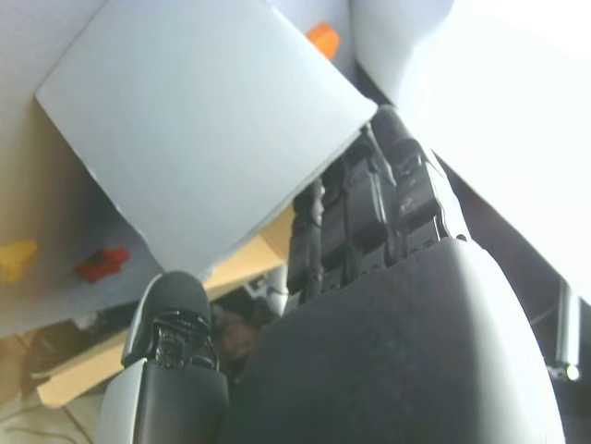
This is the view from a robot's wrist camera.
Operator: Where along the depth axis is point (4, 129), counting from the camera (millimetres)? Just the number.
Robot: 183
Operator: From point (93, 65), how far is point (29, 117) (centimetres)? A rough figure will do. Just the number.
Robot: 6
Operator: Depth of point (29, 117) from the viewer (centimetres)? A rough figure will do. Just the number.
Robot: 19
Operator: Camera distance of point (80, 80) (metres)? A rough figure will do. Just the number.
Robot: 0.17
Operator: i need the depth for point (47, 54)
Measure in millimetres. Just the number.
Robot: 166
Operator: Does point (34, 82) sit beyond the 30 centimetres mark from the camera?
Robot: No
